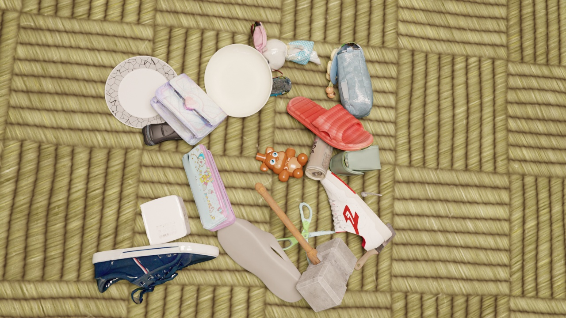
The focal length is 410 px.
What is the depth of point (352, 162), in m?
0.999
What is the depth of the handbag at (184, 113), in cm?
100.3
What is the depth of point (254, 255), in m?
0.965
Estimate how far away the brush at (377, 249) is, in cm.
106.7
